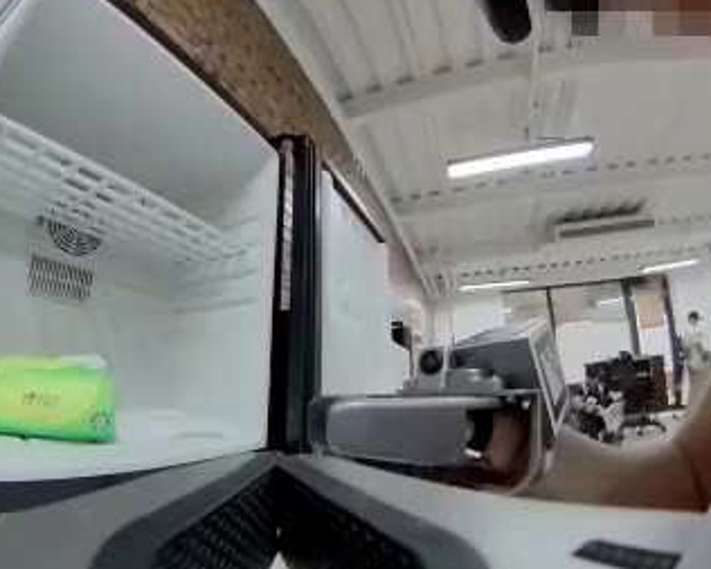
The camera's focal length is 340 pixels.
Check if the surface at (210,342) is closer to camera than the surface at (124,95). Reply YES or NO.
NO.
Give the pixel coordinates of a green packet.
(41,399)
